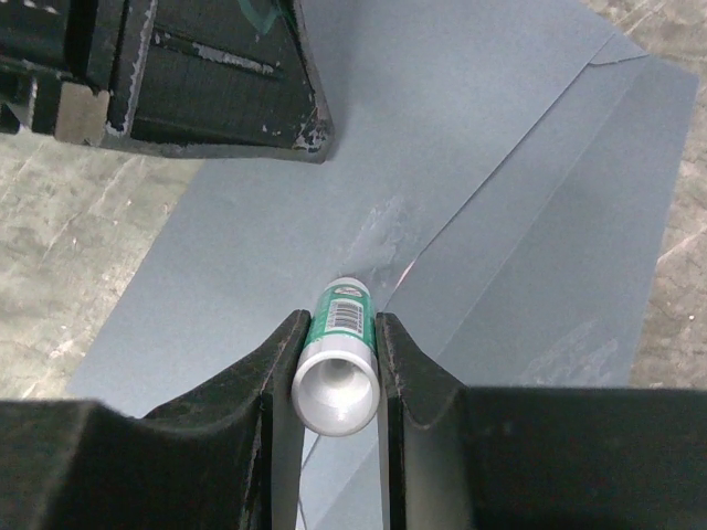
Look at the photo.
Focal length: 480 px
- which nearer pixel 241,102 or pixel 697,335: pixel 241,102
- which nearer pixel 228,190 or pixel 265,151: pixel 265,151
- depth to pixel 301,504: 7.4 in
- pixel 91,214 camera range: 7.0 in
- pixel 91,214 → pixel 649,83 length: 8.1 in
- distance from camera to pixel 649,83: 6.5 in
